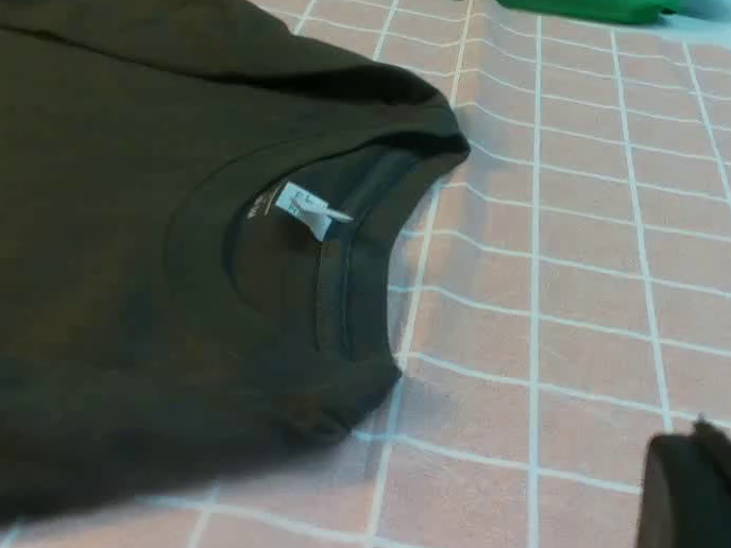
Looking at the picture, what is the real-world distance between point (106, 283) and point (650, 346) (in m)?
0.201

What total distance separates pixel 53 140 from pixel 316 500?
8.67 inches

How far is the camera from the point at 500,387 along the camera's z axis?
0.334 meters

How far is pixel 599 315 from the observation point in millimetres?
369

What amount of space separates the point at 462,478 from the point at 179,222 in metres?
0.159

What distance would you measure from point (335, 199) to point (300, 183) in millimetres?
18

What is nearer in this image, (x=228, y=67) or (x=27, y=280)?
(x=27, y=280)

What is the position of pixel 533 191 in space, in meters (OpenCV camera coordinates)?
(0.077, -0.038, 0.436)

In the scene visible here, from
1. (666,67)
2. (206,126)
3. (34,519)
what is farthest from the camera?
(666,67)

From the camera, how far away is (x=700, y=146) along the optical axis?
486mm

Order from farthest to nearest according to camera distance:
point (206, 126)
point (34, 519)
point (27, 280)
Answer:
point (206, 126), point (27, 280), point (34, 519)

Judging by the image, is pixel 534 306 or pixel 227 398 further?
pixel 534 306

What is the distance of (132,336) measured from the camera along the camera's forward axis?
0.332 m

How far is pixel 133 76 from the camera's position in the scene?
18.88 inches

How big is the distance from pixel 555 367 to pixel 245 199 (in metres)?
0.146

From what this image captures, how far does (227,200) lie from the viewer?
1.313 feet

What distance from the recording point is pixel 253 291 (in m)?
0.358

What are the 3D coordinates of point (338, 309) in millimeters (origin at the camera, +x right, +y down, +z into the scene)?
(-10, 13, 352)

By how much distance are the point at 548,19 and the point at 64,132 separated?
1.040 feet

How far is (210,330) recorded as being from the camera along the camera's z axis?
33.8cm

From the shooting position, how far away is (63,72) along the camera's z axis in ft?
1.560

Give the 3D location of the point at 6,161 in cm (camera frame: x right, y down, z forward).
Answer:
(-14.8, -4.7, 40.9)

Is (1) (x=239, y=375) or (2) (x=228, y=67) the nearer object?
(1) (x=239, y=375)
